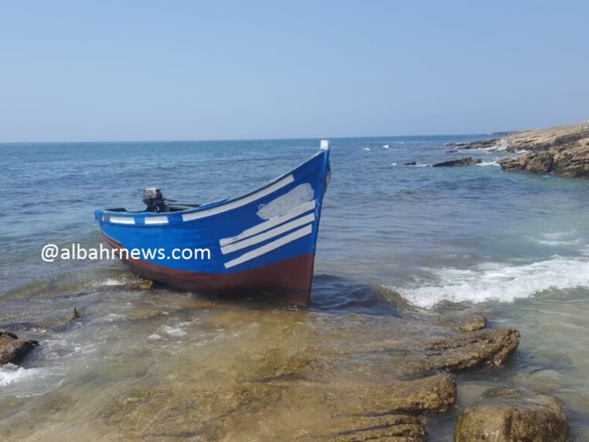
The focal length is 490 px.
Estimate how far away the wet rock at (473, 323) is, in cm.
695.5
